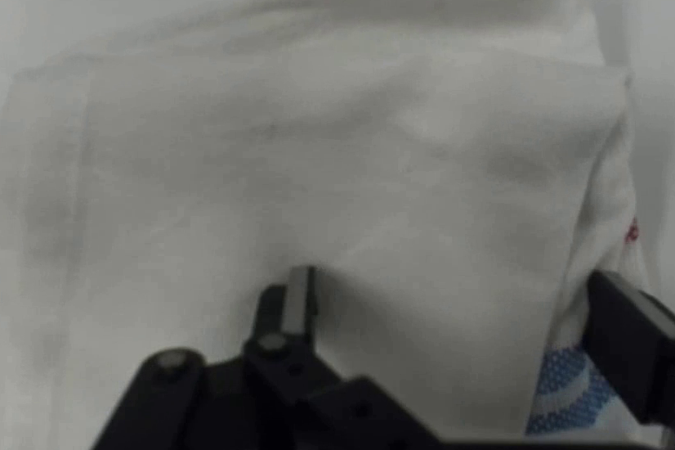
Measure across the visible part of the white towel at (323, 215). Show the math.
Physical span ≈ 17.1 cm
Endpoints: (11, 271), (627, 162)
Apparent span = √((627 − 11)² + (271 − 162)²) = 626 px
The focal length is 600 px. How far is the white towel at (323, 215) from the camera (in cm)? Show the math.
Distance from the camera = focal length × physical span ÷ apparent span = 600 × 17.1 ÷ 626 = 16.4 cm
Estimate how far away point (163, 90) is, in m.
0.16
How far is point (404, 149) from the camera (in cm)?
15.7
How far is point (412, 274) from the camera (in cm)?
15.9
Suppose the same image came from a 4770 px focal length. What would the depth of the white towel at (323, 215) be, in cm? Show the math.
Distance from the camera = focal length × physical span ÷ apparent span = 4770 × 17.1 ÷ 626 = 130.3 cm
